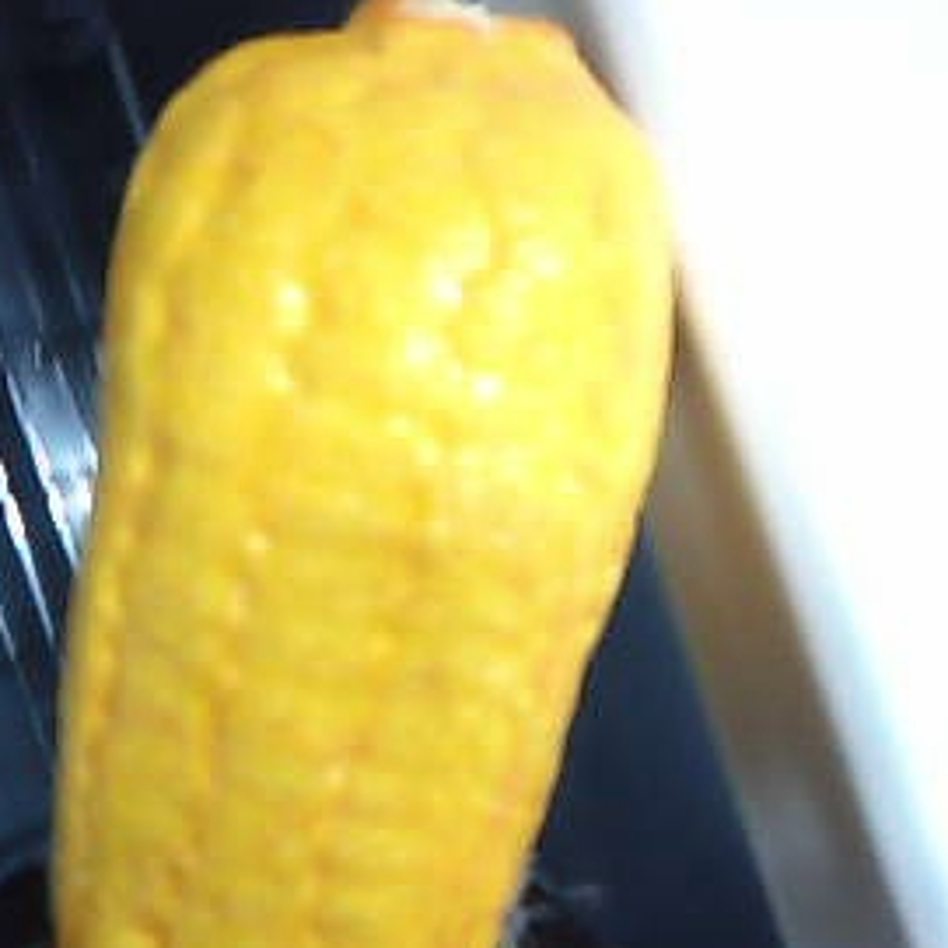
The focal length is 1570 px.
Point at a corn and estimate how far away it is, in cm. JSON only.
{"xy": [390, 299], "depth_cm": 9.1}
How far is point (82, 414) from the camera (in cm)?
30.3
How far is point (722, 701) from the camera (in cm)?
13.2
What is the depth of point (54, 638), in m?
0.30
